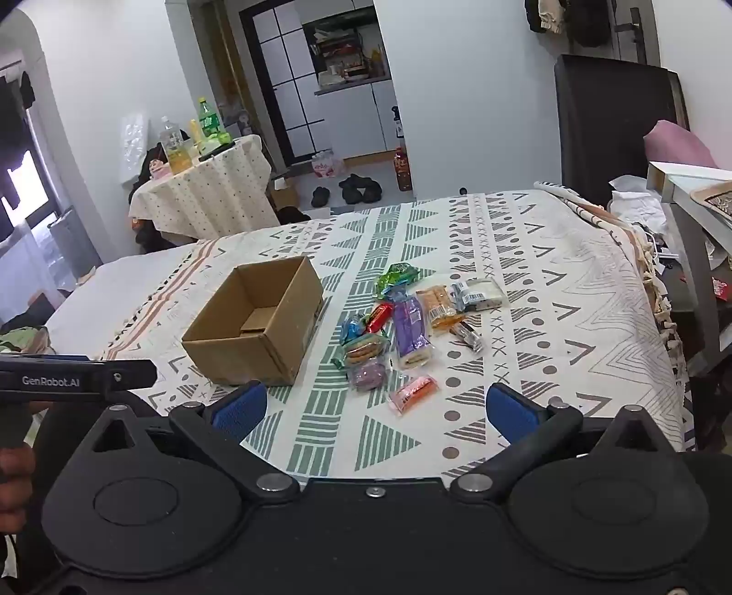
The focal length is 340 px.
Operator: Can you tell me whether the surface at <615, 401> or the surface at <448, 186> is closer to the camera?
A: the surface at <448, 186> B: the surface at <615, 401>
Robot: B
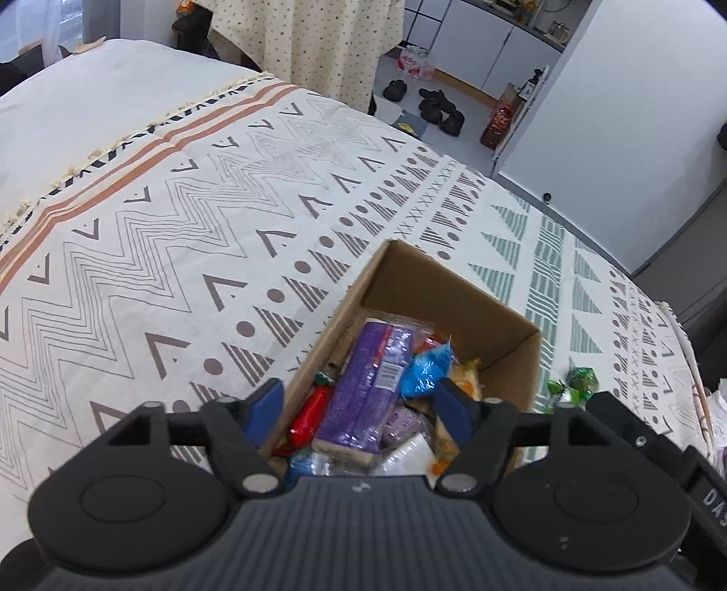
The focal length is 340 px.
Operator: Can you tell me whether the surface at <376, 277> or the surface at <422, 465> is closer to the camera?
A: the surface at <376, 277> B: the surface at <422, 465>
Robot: B
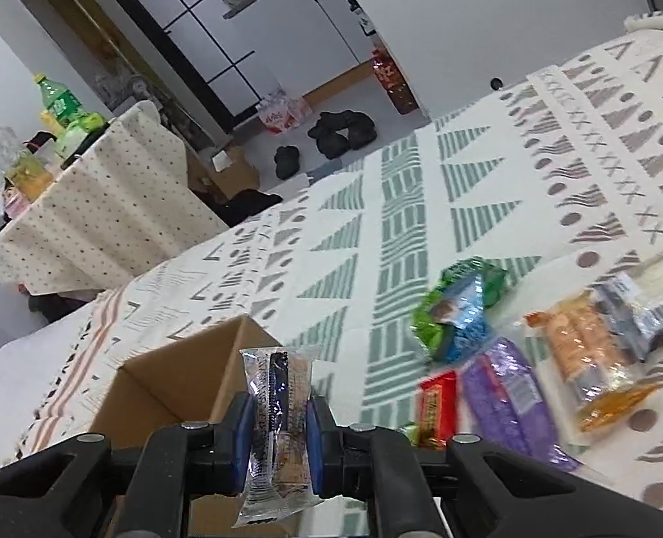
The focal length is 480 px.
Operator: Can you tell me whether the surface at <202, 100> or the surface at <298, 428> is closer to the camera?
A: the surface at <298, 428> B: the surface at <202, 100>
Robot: A
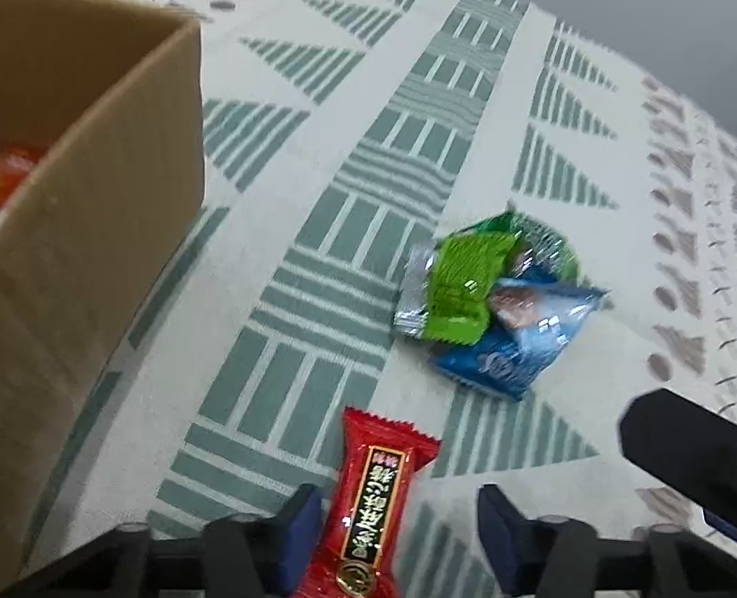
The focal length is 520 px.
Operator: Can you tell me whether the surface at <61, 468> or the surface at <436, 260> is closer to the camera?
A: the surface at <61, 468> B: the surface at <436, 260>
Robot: A
